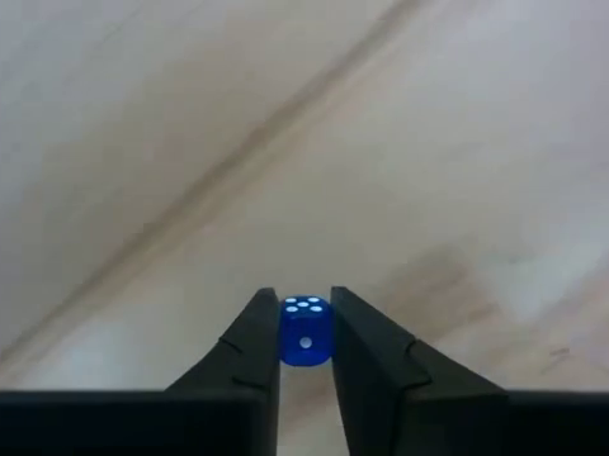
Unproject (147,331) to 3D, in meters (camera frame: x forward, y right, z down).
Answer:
(0.116, -0.046, 0.030)

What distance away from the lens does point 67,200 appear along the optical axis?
0.345 feet

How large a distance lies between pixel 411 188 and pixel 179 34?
0.249ft

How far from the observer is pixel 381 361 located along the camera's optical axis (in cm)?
6.9

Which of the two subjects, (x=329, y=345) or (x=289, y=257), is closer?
(x=329, y=345)

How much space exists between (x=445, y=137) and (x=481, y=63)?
0.022 m

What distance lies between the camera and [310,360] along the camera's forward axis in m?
0.102

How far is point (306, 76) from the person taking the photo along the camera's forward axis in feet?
0.363

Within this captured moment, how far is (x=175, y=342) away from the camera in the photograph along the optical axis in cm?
11.8

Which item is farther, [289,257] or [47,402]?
[289,257]

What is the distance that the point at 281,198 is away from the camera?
0.116 meters

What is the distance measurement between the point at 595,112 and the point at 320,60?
3.29 inches

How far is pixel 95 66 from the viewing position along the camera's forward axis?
0.330 ft

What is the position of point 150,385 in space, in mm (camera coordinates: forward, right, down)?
(119, -47, 48)

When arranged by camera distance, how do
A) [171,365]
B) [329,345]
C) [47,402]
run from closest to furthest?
[47,402], [329,345], [171,365]

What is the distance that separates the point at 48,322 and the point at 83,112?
6.0cm

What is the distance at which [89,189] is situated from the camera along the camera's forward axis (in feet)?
0.347

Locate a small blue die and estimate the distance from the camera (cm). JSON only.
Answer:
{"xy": [303, 332], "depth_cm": 10.0}
